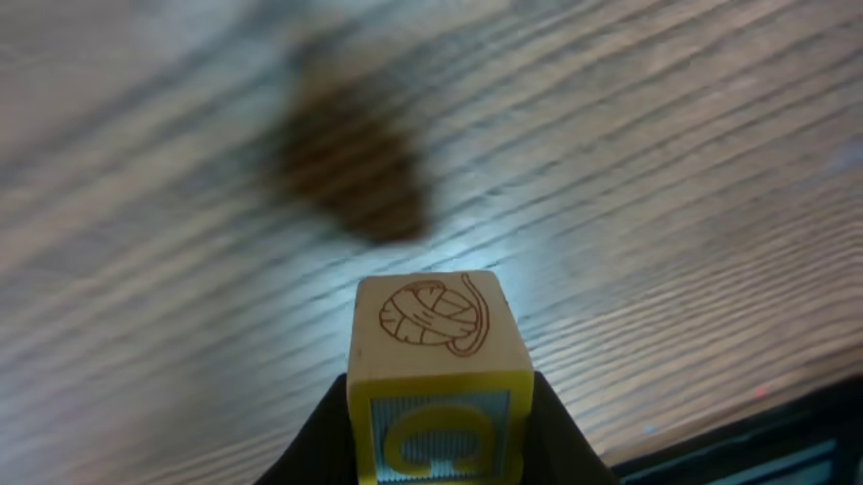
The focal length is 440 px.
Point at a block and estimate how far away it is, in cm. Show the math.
Pixel: (438, 368)
Endpoints: (348, 378), (531, 376)
Span in pixels = sqrt((531 - 348)**2 + (378 - 376)**2) = 183 px
Actual span ~ 2.9 cm
Distance = focal length * actual span / span in pixels = 440 * 2.9 / 183 = 7.0 cm
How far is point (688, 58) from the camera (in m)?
0.12
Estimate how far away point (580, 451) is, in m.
0.06
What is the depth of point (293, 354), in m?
0.14
